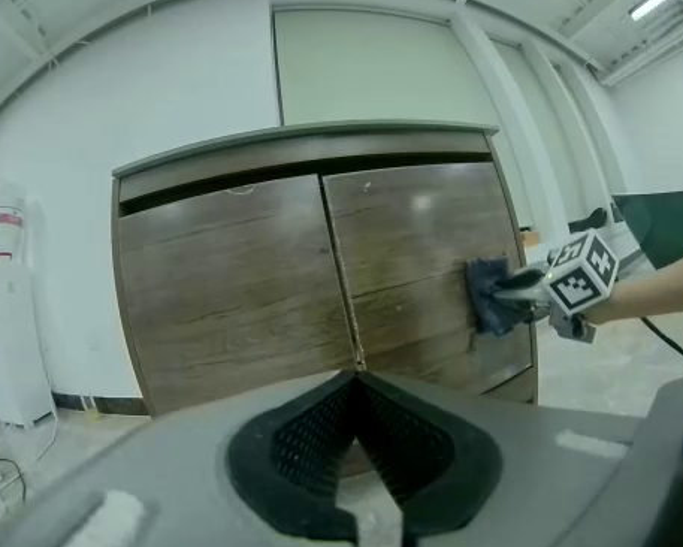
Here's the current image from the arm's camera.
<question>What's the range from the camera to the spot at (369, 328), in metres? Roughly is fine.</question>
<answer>That's 0.34 m.</answer>
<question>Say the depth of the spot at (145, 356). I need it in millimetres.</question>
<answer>Around 291 mm.</answer>
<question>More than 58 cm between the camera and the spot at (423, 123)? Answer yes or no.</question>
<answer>no</answer>
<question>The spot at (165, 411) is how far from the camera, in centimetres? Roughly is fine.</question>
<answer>That's 29 cm.</answer>
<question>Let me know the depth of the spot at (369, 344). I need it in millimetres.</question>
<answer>About 339 mm from the camera.</answer>
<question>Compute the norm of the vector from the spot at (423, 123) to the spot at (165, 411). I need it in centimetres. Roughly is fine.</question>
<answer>Best guess: 69 cm.</answer>
